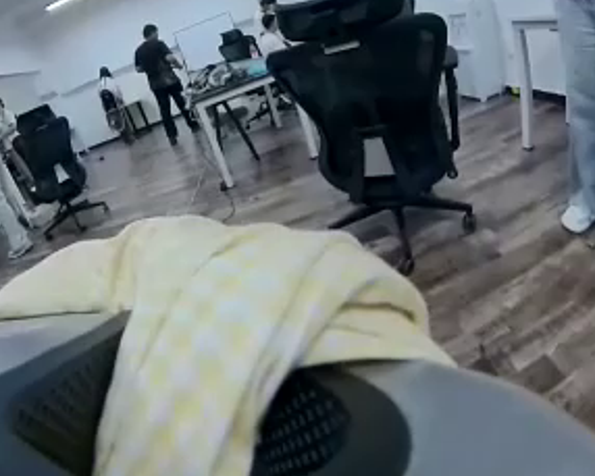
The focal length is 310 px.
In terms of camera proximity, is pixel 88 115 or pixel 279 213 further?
pixel 88 115

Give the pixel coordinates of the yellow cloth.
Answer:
[211, 335]

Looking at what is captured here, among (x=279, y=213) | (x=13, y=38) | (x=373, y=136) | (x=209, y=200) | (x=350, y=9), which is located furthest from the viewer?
(x=13, y=38)

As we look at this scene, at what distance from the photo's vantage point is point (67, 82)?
3898 mm

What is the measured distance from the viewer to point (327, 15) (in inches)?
24.21

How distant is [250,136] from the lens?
335.0 centimetres

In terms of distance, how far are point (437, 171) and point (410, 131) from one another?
175 mm

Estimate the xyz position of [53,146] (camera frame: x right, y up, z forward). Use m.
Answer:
(-1.854, 0.648, 1.850)

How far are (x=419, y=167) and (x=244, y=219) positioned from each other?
1.12 metres

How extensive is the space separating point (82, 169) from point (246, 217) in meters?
1.56

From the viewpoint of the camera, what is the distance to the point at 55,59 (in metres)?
3.62

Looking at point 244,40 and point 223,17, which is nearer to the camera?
point 244,40

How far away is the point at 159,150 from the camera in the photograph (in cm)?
390.1

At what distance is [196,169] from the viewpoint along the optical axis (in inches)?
113.90

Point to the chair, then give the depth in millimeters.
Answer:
(371, 104), 952 millimeters

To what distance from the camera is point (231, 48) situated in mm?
3119

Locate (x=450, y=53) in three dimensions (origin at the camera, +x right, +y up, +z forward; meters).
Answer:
(0.613, 0.638, 1.066)

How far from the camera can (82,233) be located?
222.9 centimetres

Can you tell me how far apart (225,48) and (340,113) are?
9.395 feet
